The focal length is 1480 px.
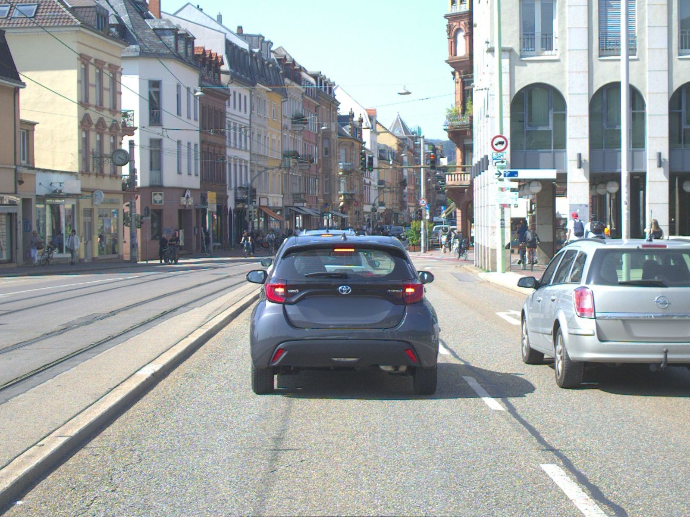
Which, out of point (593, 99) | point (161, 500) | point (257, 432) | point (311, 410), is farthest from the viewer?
point (593, 99)

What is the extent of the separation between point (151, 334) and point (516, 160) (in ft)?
101

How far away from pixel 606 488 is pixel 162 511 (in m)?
2.71

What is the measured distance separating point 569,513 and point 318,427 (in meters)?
3.71

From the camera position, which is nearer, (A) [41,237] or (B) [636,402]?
(B) [636,402]

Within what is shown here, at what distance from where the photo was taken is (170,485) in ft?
29.2

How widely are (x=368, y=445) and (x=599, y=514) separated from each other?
2.92 meters

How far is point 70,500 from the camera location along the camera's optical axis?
8.35m

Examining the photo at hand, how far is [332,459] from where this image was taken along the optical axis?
32.3 ft

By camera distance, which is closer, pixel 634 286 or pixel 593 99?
pixel 634 286

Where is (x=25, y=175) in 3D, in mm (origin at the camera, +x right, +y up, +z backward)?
(-14326, 3704, -66222)

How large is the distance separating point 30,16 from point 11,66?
40.5ft

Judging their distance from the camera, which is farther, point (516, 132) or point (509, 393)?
point (516, 132)

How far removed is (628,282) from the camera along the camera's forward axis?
1413 cm

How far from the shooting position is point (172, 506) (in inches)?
322

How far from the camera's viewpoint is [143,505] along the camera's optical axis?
27.2 ft

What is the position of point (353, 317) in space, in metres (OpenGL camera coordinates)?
(0.08, -0.53, -13.24)

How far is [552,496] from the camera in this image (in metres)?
8.48

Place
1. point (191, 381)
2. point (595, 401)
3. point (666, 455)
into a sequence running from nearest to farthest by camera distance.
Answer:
point (666, 455), point (595, 401), point (191, 381)

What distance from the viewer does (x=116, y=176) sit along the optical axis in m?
79.7

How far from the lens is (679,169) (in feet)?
175

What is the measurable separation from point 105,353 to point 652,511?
10.6 m

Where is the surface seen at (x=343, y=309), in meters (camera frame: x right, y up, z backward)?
(-0.01, -0.46, -13.29)
